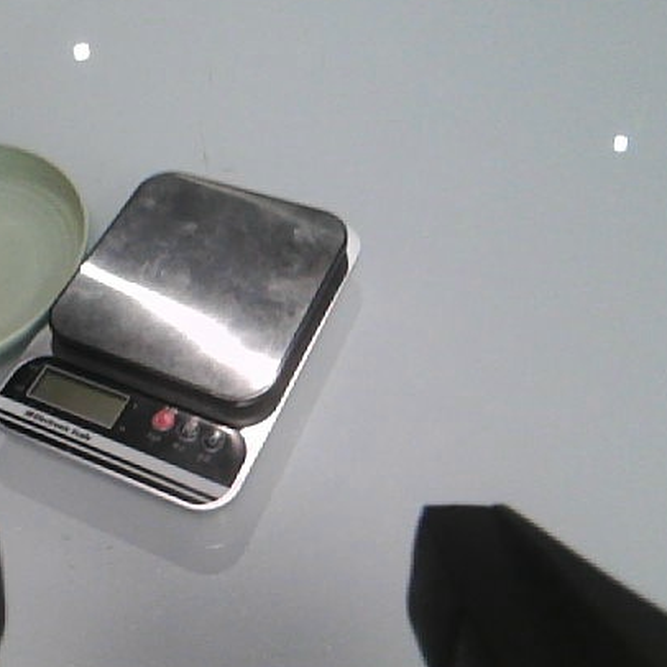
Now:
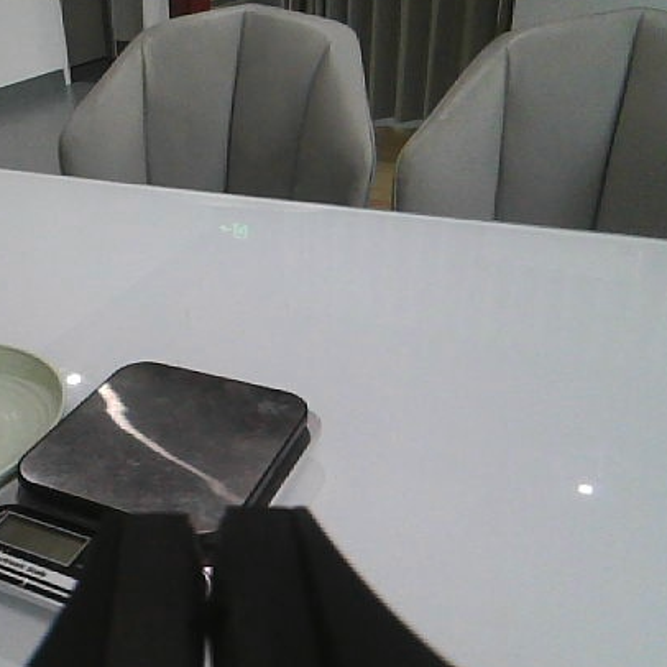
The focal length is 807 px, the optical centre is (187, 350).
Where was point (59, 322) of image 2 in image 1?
[69, 99]
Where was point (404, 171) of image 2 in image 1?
out of view
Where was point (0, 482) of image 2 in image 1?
[33, 330]
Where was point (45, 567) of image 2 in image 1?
[88, 430]
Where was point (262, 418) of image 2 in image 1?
[298, 248]
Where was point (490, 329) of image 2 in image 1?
[554, 90]
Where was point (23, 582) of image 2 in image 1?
[69, 446]
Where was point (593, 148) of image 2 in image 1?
out of view
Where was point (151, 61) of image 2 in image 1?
out of view
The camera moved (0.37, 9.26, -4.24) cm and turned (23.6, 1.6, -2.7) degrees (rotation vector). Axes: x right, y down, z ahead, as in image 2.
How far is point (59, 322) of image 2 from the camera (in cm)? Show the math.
Match in image 1: (69, 99)
Lens distortion: small
Corrected for the turn = (69, 99) rotated by (-23.6, -1.6, 2.7) degrees = (55, 433)
Shift in y = 433 - 322 = 111 px
Pixels from centre = 433 - 350 = 83 px
Depth = (focal length · move down - pixels from centre · move ahead) / shift = (807 · 9.26 - 83 · (-4.24)) / 111 = (7472.82 - (-351.92)) / 111 = 7824.74 / 111 = 70.5 cm
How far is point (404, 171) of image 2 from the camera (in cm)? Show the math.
Match in image 1: out of view, so can't triangulate
Depth by eye ≈ 108.0 cm
